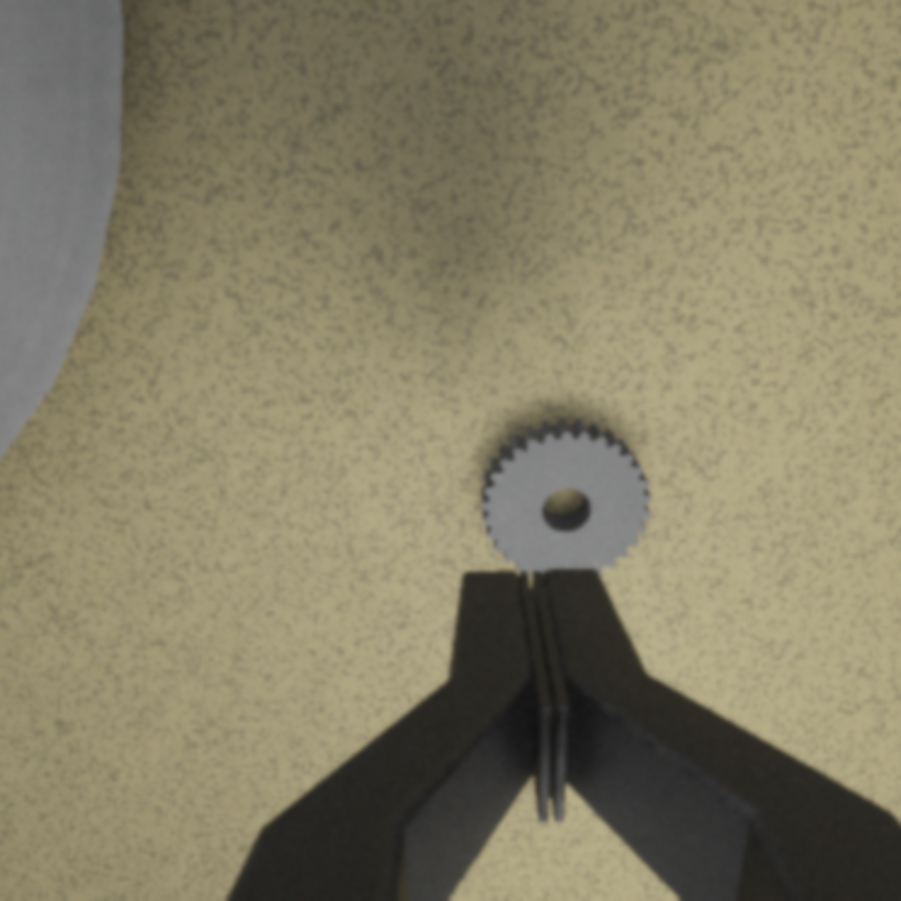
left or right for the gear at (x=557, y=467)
Right.
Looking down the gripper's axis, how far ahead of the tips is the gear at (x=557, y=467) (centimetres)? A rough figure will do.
6 centimetres.
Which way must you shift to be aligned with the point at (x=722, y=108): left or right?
Right.
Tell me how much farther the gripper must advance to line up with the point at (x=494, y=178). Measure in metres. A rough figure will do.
0.06 metres.
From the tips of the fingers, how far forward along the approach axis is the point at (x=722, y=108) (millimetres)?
64 millimetres.
